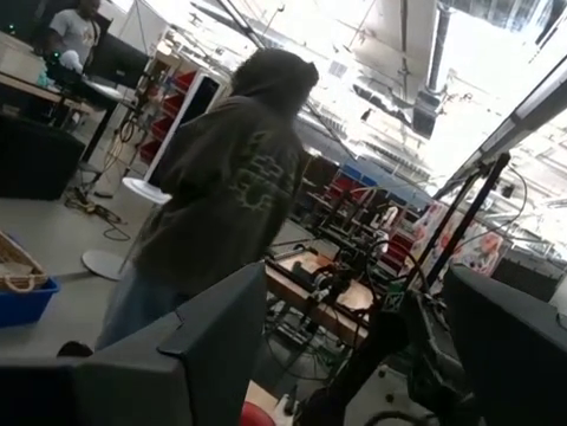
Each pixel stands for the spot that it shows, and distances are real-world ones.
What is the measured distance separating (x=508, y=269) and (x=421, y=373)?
4.951 meters

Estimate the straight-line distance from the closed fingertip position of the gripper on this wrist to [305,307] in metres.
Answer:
1.736

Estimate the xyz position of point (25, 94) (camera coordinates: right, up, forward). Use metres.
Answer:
(-2.111, 0.978, 3.374)

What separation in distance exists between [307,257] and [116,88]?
2864 millimetres

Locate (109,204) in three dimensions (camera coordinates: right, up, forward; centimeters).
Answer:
(-176.8, 9.1, 411.3)

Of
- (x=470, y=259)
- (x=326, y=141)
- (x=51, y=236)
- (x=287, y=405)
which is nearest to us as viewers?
(x=287, y=405)

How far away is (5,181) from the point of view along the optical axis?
3.040 metres

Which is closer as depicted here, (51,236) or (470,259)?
(51,236)

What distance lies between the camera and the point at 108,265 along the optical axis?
2.950m

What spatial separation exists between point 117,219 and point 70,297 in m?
1.552

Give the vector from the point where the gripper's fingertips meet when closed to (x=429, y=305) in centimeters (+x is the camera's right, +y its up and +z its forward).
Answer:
(19.1, -11.5, 42.9)

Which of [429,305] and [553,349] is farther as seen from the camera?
[429,305]

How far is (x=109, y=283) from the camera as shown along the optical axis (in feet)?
9.031

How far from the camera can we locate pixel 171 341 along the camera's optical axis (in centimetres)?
6.5

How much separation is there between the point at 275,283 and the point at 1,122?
250.4cm

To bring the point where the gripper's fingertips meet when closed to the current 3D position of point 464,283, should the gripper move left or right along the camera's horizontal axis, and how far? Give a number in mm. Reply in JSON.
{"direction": "right", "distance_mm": 21}

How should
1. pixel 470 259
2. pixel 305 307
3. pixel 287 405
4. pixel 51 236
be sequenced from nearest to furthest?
pixel 287 405 < pixel 305 307 < pixel 51 236 < pixel 470 259

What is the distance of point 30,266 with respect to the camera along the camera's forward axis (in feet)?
6.957

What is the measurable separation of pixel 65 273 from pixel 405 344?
256.5 centimetres

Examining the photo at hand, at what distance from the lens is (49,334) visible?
2.044 metres

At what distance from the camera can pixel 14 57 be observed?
119.69 inches

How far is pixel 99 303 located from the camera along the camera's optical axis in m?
2.498

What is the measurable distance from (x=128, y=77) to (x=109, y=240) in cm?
177.1

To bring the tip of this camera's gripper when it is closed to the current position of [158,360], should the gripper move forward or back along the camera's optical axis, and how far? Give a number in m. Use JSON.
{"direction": "back", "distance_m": 0.048}

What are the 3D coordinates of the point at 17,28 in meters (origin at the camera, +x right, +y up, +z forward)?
(-2.170, 1.508, 3.375)

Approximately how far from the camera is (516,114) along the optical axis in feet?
8.193

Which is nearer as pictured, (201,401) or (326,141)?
(201,401)
